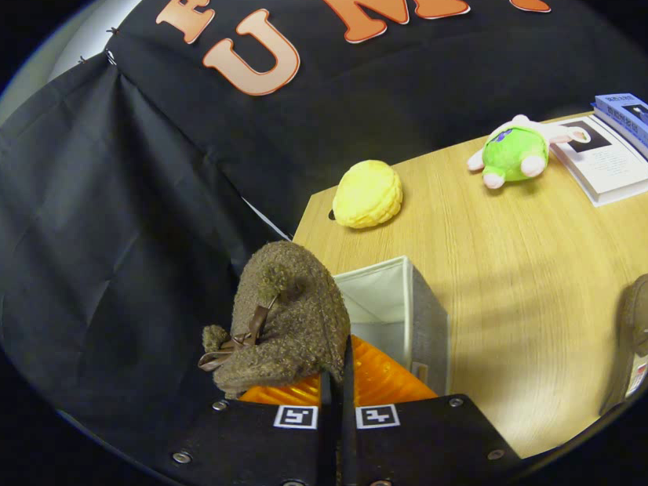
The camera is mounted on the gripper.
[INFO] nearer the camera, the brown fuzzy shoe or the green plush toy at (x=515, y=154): the brown fuzzy shoe
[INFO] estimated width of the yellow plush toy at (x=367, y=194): 0.14 m
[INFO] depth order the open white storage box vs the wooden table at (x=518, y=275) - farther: the wooden table
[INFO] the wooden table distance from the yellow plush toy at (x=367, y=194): 0.32 m
